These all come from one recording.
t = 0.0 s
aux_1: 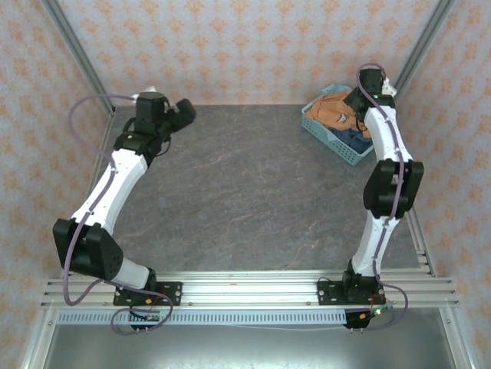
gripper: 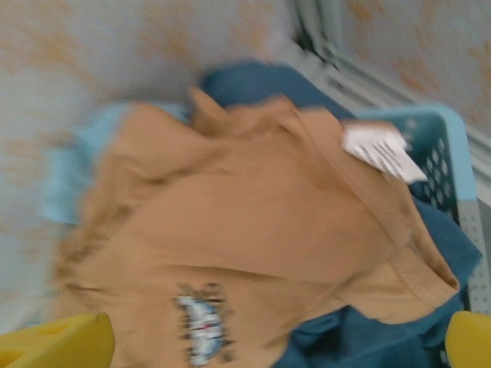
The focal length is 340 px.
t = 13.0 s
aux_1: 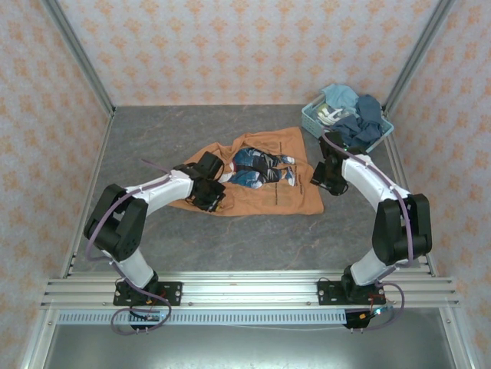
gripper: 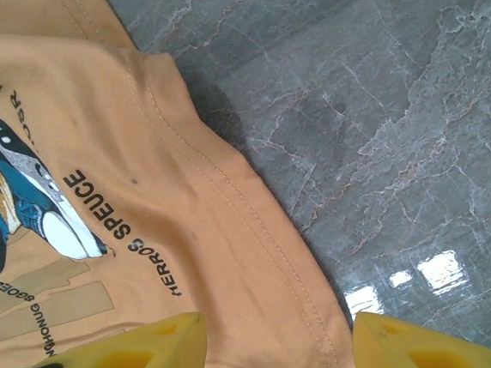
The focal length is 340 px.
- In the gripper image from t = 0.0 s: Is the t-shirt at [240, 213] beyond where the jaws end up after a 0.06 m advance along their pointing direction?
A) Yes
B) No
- A)
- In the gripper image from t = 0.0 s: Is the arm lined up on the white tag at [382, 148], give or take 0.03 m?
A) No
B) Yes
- A)
